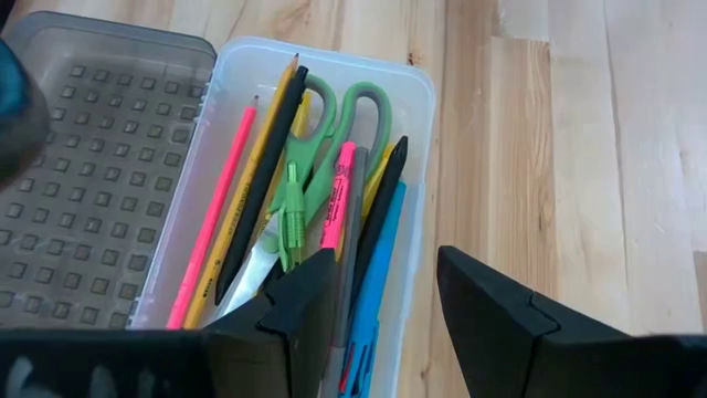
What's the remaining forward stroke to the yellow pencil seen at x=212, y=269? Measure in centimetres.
7.9

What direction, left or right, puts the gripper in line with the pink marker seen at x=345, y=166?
left

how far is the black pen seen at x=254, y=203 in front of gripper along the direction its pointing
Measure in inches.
3.8

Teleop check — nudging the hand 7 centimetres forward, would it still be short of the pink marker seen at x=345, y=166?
yes

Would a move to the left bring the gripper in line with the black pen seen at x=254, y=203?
yes

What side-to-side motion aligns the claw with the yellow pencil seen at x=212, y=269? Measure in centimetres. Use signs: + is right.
-9.1

